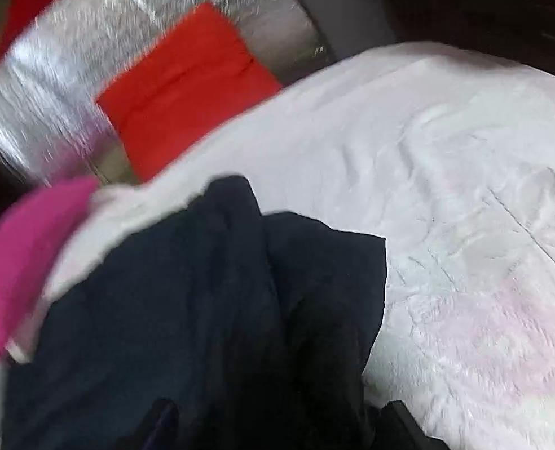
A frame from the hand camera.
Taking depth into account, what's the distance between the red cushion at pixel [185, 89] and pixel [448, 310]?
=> 78.7 cm
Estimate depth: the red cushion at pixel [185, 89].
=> 78.7 cm
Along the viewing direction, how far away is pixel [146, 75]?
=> 82.2 cm
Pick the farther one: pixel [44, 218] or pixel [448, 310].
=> pixel [44, 218]
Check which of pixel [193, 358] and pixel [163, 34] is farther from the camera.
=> pixel [163, 34]
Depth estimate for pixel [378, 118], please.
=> 39.0 cm
